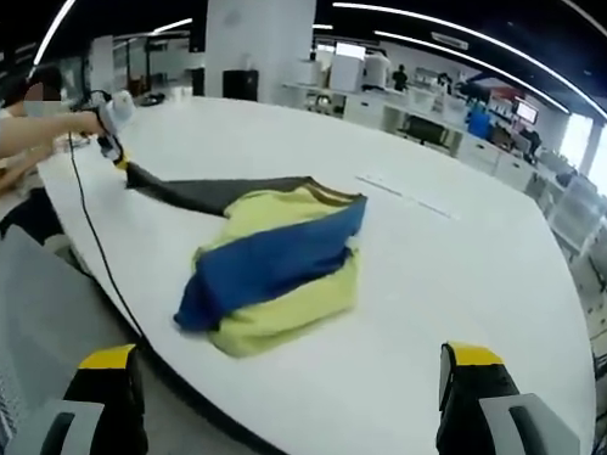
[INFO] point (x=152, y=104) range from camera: 51 in
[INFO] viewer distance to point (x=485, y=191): 29 in
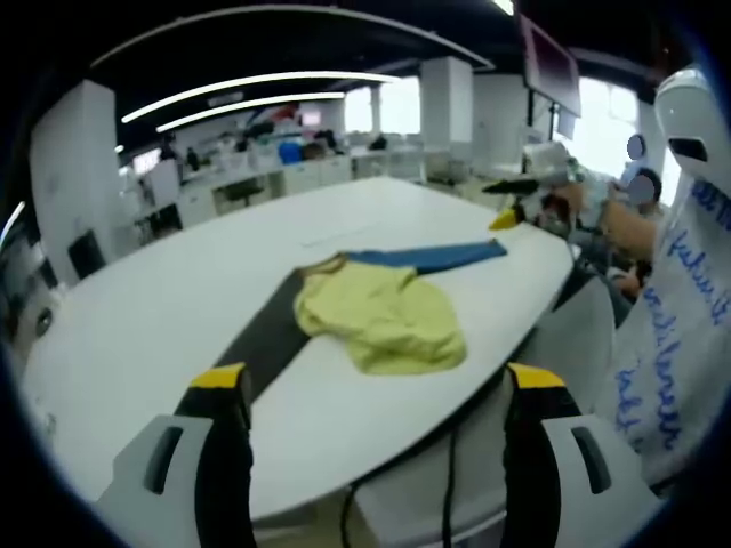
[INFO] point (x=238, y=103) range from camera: 154 in
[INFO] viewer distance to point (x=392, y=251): 25 in
